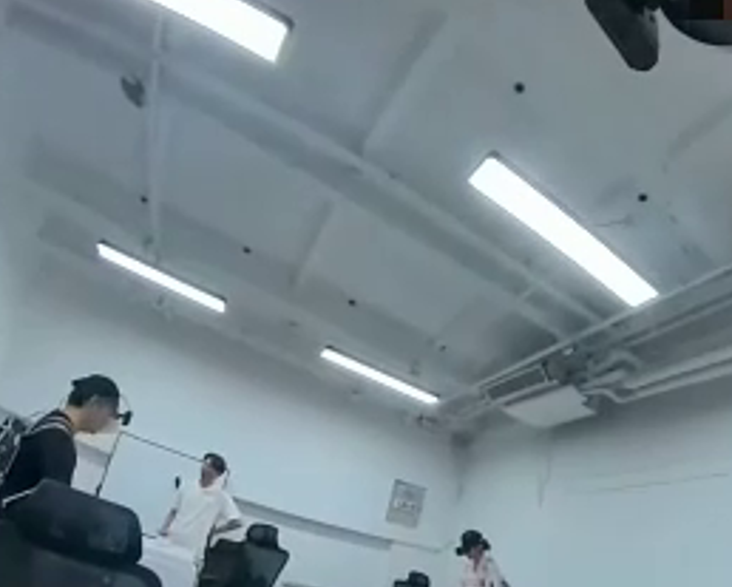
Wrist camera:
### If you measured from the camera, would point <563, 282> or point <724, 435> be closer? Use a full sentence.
The nearer to the camera, of point <563, 282> and point <724, 435>, is point <724, 435>.

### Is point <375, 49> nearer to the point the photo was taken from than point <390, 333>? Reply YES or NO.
YES.

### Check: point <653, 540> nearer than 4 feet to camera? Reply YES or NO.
NO.

